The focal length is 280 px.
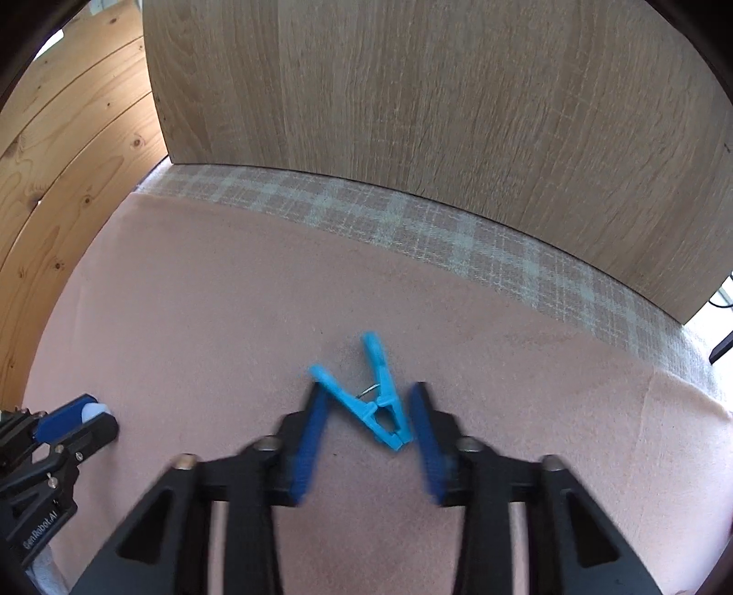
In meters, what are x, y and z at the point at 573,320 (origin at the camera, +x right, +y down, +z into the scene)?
(0.128, 0.001, 0.142)

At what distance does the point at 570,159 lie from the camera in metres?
0.115

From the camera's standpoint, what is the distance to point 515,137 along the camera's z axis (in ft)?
0.401

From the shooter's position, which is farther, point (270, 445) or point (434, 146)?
point (434, 146)

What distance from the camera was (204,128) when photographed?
181 millimetres

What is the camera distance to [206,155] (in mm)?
206

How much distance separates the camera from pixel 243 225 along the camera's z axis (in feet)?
0.577

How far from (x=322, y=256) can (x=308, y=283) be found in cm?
2.0

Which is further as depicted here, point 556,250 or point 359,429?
point 556,250

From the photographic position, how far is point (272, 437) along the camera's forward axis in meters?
0.082

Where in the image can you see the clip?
(367, 403)

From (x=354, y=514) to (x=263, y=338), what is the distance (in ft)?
0.325

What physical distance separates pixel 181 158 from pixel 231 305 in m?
0.213

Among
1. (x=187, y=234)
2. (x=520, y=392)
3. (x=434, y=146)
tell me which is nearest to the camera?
(x=520, y=392)

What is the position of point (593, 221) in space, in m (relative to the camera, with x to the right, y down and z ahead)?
(0.150, -0.064, 0.136)

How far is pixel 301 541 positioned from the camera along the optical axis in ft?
0.324

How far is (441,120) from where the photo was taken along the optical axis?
0.132 metres

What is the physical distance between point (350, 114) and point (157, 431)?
225mm

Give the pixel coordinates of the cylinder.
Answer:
[93, 411]
